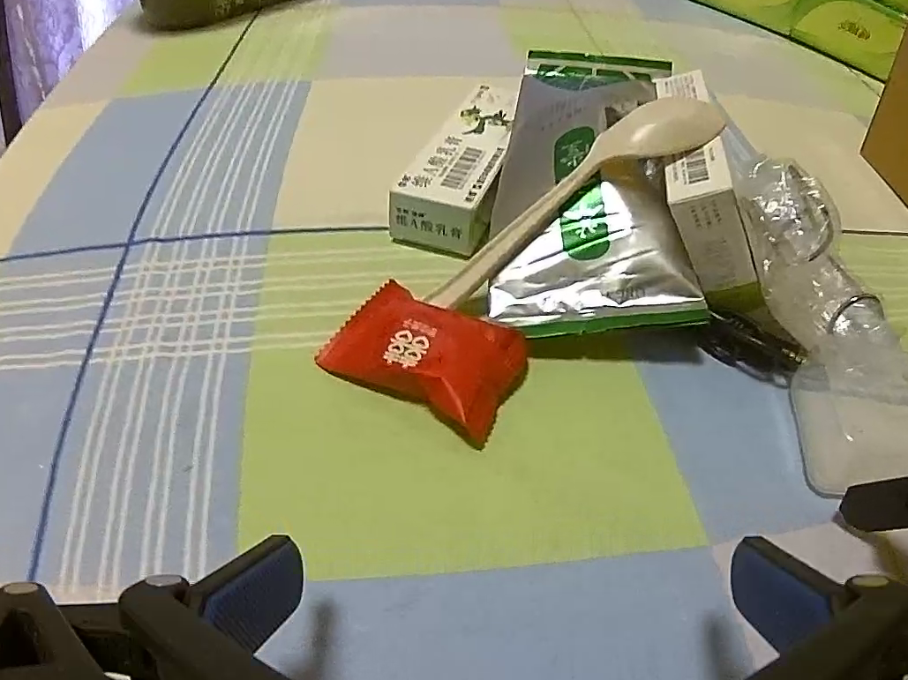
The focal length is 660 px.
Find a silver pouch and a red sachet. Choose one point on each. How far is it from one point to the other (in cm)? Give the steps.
Silver pouch: pixel (604, 250), depth: about 24.7 cm
Red sachet: pixel (423, 358), depth: about 21.8 cm
Difference across the image: about 7.7 cm
Depth difference = 24.7 - 21.8 = 2.9 cm
Total distance = sqrt(difference across the image^2 + depth difference^2) = sqrt(7.7^2 + 2.9^2) = 8.2 cm
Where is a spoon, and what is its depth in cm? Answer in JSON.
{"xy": [660, 130], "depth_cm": 24.4}
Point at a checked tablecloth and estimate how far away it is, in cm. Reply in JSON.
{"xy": [445, 490], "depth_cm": 20.6}
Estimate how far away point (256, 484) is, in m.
0.198
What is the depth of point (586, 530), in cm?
20.2
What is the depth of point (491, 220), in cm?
27.9
